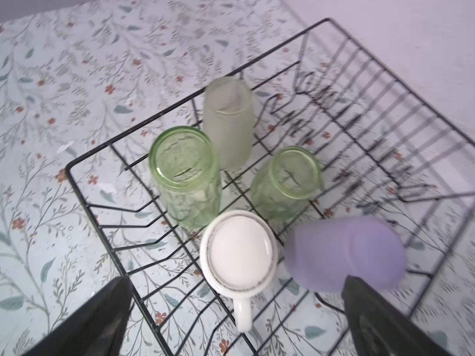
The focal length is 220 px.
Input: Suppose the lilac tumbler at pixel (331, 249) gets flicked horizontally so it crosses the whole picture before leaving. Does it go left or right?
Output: left
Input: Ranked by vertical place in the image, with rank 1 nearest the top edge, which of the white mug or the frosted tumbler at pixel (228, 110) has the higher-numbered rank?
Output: the white mug
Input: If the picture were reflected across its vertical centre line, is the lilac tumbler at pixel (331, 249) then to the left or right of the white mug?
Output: left
